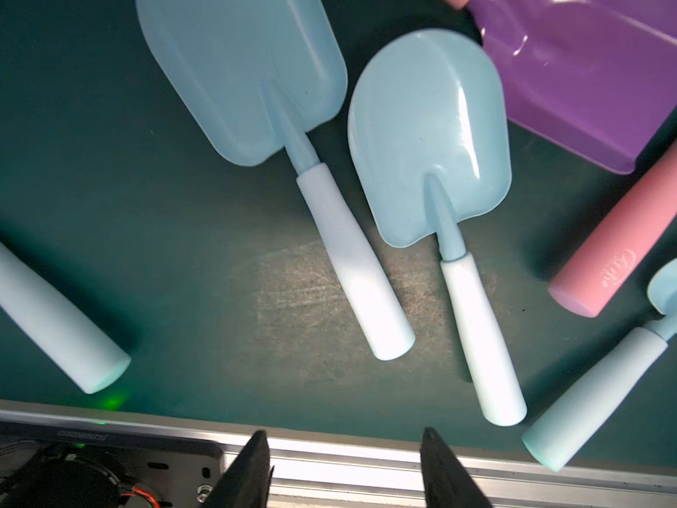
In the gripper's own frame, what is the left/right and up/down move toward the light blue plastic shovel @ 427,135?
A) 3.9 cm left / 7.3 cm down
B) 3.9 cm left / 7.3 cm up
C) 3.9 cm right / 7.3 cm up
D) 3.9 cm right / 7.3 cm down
C)
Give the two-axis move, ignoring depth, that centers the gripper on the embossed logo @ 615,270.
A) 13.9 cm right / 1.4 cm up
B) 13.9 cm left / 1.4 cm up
A)
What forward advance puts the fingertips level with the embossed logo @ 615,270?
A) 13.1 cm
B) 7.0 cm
B)
